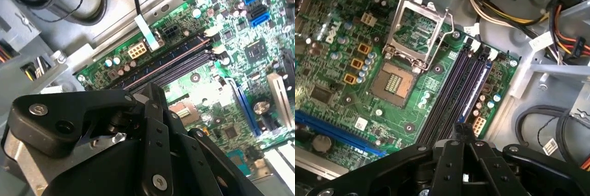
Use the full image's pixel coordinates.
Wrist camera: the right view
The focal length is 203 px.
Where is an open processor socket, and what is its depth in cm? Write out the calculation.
Position in the image: (393, 81)
Edges: (376, 76), (409, 92)
Size in the image = sqrt((409 - 376)^2 + (92 - 76)^2) = 37 px
True size: about 4.0 cm
Distance from the camera = focal length * true size / size in the image = 203 * 4.0 / 37 = 21.9 cm
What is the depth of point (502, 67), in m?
0.23
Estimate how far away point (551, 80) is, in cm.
24.4
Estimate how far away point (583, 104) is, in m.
0.19
